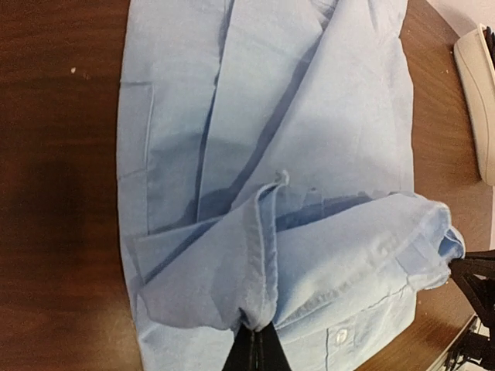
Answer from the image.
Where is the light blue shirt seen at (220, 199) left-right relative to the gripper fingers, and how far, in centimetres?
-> left by 2.0 cm
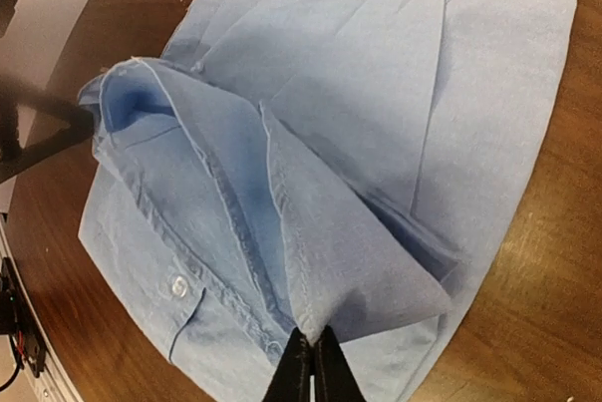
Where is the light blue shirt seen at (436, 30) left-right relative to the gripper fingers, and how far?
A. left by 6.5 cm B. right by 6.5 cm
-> B.
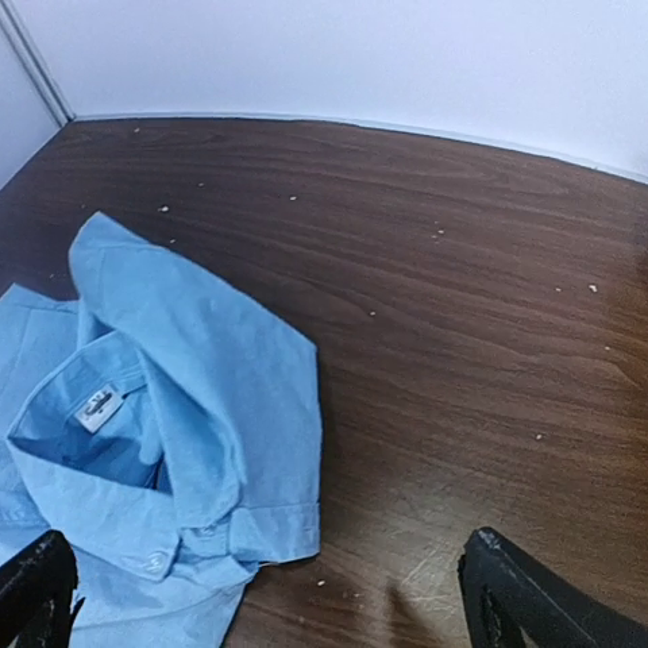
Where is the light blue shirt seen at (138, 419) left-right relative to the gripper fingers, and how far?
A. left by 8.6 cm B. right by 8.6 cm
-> A.
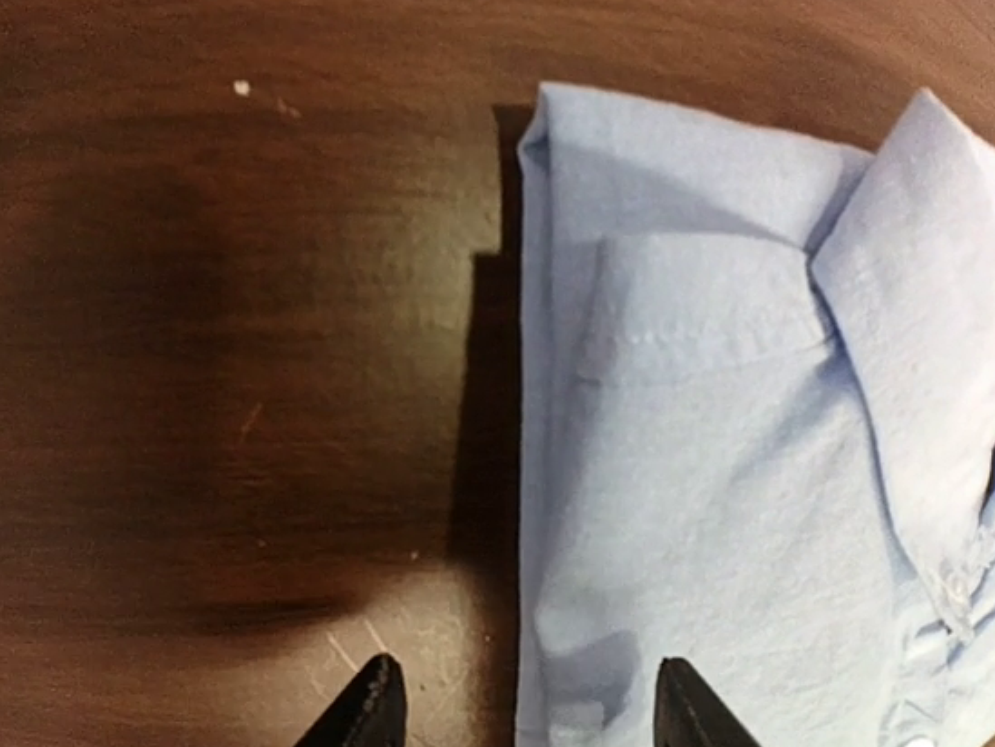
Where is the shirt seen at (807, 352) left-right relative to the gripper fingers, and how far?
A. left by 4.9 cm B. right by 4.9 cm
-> B.
